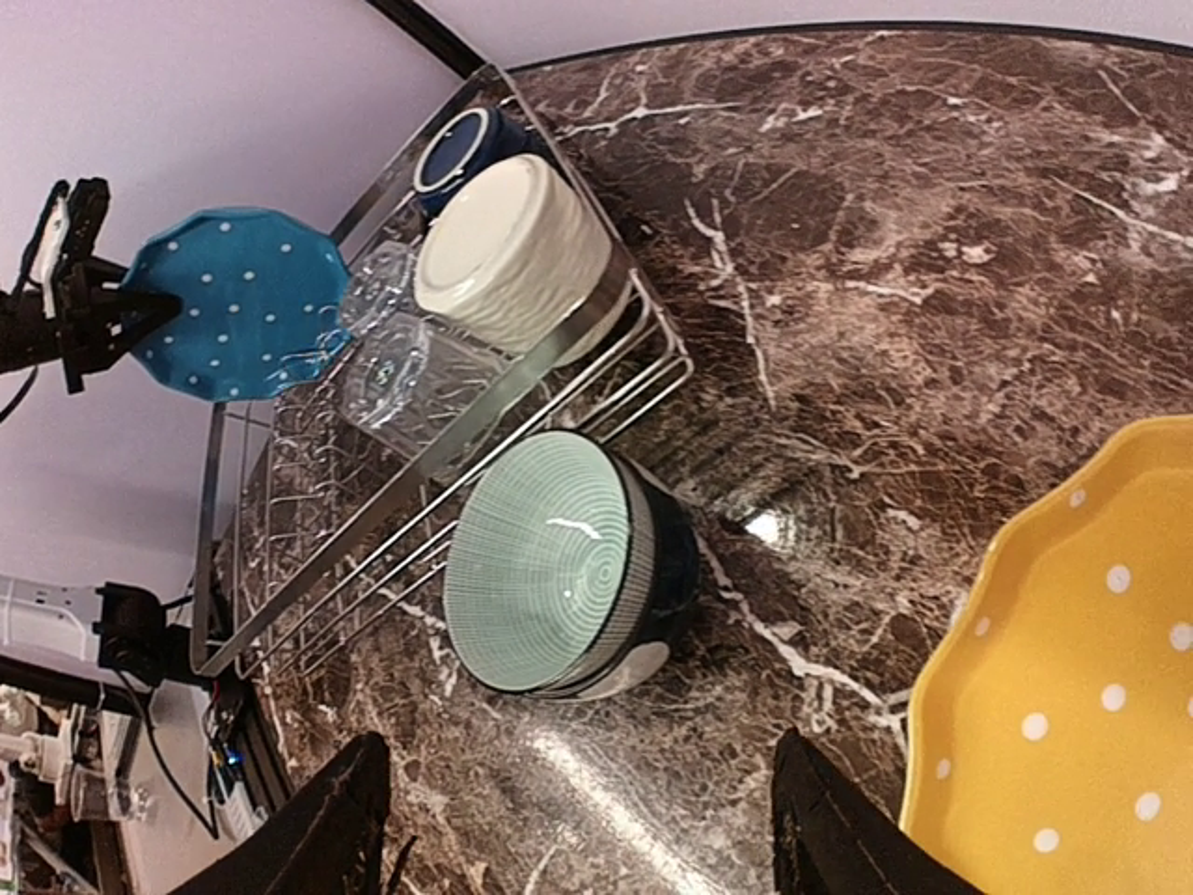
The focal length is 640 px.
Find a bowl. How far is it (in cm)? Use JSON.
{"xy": [560, 569], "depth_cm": 29.6}
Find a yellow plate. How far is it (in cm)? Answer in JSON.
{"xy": [1072, 690], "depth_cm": 13.7}
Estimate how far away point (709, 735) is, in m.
0.26
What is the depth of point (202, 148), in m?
0.59
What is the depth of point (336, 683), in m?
0.45
